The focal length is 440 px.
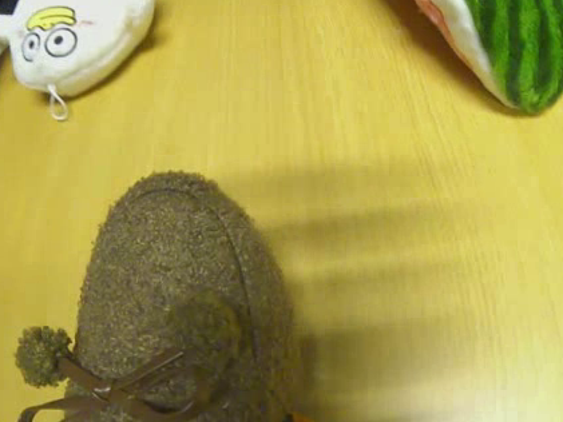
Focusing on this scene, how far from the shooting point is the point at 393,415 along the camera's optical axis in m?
0.206

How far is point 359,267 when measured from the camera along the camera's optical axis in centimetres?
25.2

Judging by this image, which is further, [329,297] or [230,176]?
[230,176]

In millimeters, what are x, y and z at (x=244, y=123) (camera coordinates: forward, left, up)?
(333, 29, 78)

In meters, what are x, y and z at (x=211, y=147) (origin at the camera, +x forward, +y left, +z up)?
(0.326, 0.052, 0.056)

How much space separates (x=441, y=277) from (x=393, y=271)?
0.094ft

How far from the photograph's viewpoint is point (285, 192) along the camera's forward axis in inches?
11.45

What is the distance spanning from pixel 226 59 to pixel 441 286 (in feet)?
0.960

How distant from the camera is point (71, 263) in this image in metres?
0.300

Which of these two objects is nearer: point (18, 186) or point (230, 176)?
point (230, 176)

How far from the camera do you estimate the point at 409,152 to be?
0.940 ft

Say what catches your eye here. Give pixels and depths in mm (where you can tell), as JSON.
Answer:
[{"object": "round wooden table", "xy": [502, 310], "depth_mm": 220}, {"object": "white plush toy", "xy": [80, 23], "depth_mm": 341}, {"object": "brown fuzzy shoe", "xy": [181, 310]}]

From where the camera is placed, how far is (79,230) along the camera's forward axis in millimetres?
314

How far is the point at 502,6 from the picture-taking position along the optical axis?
0.739 feet

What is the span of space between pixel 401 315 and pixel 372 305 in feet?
0.060

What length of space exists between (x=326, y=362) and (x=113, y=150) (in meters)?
0.260

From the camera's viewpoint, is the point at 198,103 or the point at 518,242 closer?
the point at 518,242

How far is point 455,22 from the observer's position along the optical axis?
0.249 metres
